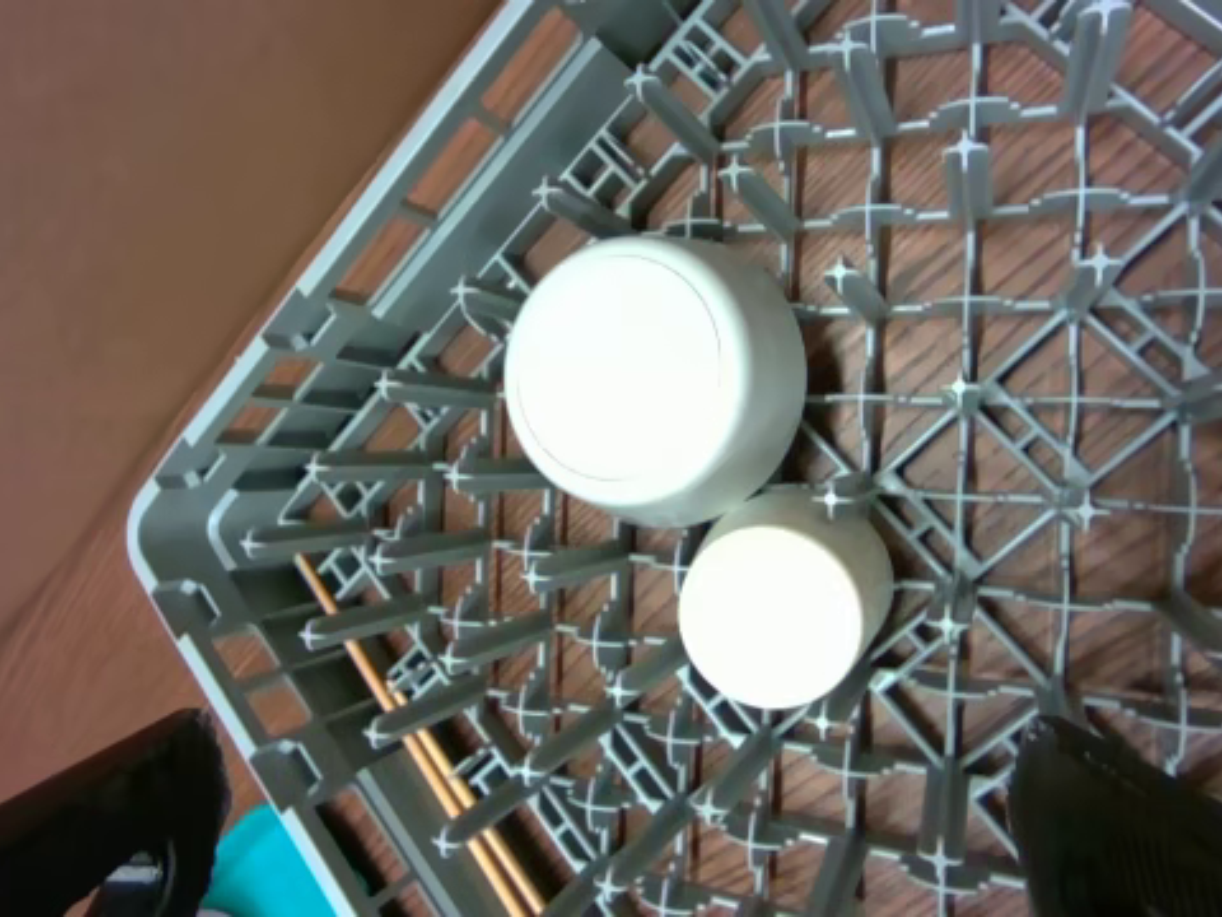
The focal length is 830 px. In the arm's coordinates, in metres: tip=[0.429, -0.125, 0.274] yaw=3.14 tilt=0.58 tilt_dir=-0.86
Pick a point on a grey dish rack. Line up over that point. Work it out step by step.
Grey dish rack: at (278, 482)
Where the gripper would land: (836, 571)
Error right in the picture ≈ -0.312 m
Error up in the picture ≈ 0.019 m
Picture right, in the arm's axes = (cos(yaw), sin(yaw)) = (cos(3.14), sin(3.14)) = (-1.000, 0.002)
Picture up, in the arm's axes = (-sin(yaw), cos(yaw)) = (-0.002, -1.000)
Move = error right · picture right + error up · picture up = -0.312 · (-1.000, 0.002) + 0.019 · (-0.002, -1.000) = (0.312, -0.020) m
Goal = tip + move = (0.429, -0.125) + (0.312, -0.020) = (0.741, -0.145) m
Length of the move = √(0.312² + (-0.020)²) = 0.313 m
Lined up before the move (within 0.02 m)? 0.313 ≥ 0.02, so no
